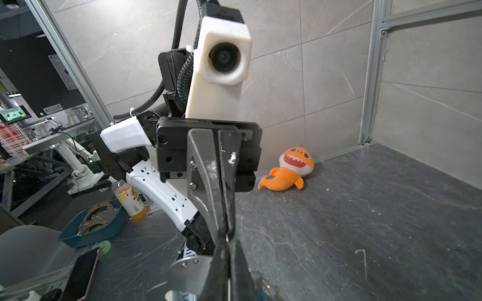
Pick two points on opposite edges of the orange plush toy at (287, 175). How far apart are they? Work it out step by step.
True span ≈ 18.4 cm
Opposite edges: (276, 190), (307, 152)
Apparent span = √((307 − 276)² + (190 − 152)²) = 49 px
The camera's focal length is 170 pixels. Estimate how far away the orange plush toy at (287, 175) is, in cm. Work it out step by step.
Depth = focal length × true span / apparent span = 170 × 18.4 / 49 = 63.8 cm
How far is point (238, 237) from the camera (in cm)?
52.2
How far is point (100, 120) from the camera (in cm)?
59.0
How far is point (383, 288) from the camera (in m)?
0.34
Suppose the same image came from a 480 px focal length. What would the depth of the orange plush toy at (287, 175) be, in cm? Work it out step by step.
Depth = focal length × true span / apparent span = 480 × 18.4 / 49 = 180.2 cm
